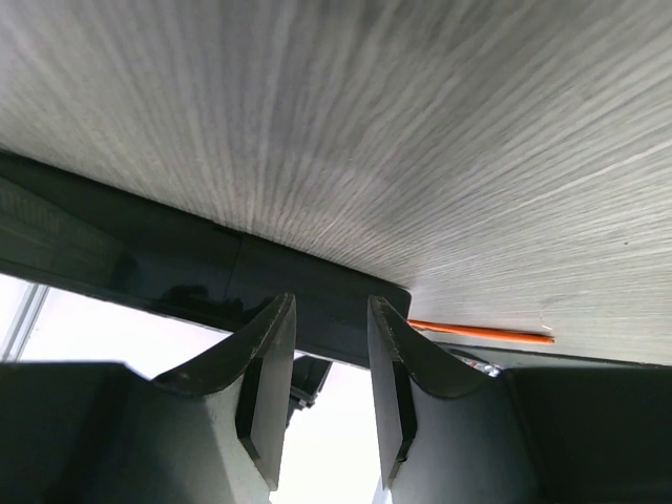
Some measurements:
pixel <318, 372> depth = 59.6 centimeters
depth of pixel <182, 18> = 6.9 centimeters
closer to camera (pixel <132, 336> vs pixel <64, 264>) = Pixel <64, 264>
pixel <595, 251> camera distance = 11.7 centimeters
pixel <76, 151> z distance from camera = 15.8 centimeters
